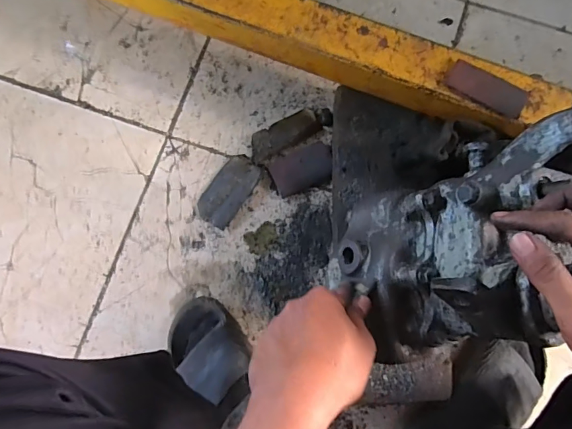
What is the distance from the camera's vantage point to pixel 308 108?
0.714 meters

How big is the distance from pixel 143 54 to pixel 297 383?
0.605 meters

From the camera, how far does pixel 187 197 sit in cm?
69.8

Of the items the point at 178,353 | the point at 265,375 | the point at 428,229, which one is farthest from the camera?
the point at 178,353

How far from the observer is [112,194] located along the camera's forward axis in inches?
27.30

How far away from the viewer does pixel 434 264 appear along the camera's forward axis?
42.0 cm

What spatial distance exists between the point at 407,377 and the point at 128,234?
460 millimetres

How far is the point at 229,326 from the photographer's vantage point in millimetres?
637

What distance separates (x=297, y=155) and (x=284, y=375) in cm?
43.3

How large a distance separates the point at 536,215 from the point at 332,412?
196mm

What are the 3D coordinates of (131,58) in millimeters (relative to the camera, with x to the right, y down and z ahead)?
(-253, -257, 714)

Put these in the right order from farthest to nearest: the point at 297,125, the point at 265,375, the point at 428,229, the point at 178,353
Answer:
the point at 297,125
the point at 178,353
the point at 428,229
the point at 265,375

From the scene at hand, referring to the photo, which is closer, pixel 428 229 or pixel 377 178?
pixel 428 229

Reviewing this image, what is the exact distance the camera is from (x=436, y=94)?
559 millimetres

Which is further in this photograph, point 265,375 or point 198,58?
point 198,58

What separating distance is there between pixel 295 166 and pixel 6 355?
0.460 meters

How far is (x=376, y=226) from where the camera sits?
47.7 cm

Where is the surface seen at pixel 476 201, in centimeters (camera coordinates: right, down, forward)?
(16.6, -1.2, 38.1)

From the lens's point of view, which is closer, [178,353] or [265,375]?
[265,375]

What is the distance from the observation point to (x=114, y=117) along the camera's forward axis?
70.5cm

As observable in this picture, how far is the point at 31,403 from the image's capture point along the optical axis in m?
0.312

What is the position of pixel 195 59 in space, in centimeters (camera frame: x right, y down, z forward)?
(-15.0, -25.8, 71.8)

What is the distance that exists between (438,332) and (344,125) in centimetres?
35.2
